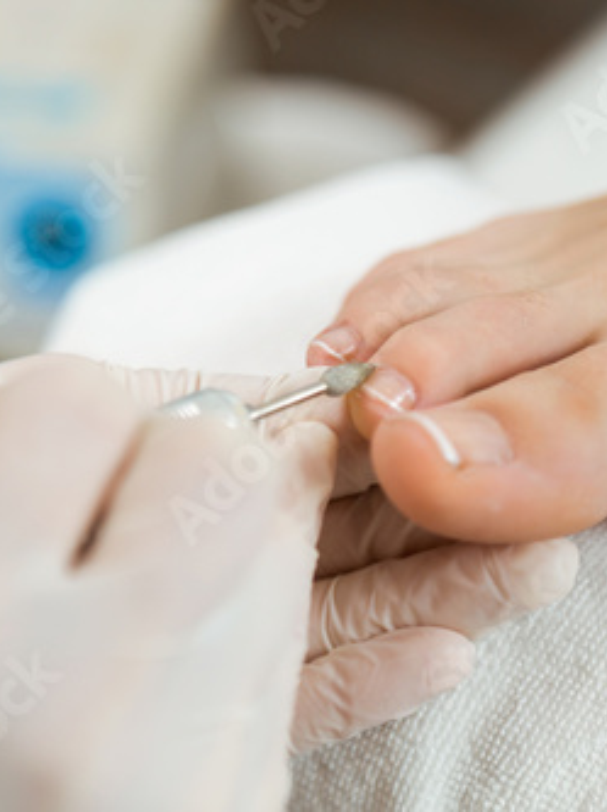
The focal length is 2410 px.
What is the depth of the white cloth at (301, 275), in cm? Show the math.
Edges: (51, 349), (495, 198)
Actual size ≈ 11.1 cm
Size in pixels = √((495 - 51)² + (349 - 198)²) = 469 px
Distance = focal length · actual size / size in pixels = 2410 · 11.1 / 469 = 57.0 cm
